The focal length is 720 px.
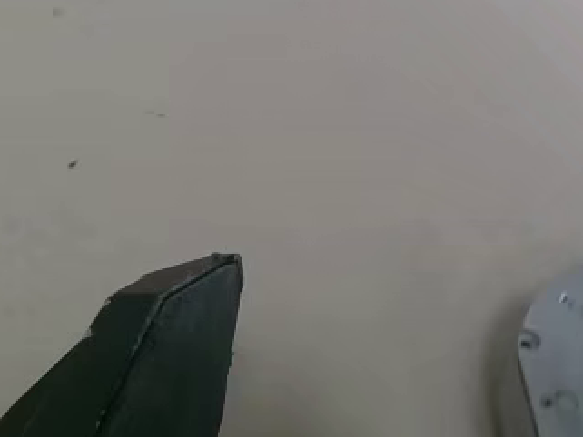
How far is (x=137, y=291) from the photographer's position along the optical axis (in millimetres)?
83

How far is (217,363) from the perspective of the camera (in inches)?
3.83

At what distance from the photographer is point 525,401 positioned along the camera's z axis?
0.164 m

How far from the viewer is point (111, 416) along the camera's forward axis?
0.067m

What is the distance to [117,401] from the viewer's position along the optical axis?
6.8 cm

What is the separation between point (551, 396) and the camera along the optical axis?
16.1cm

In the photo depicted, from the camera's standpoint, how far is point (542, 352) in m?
0.169

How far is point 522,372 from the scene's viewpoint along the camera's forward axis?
0.167 meters
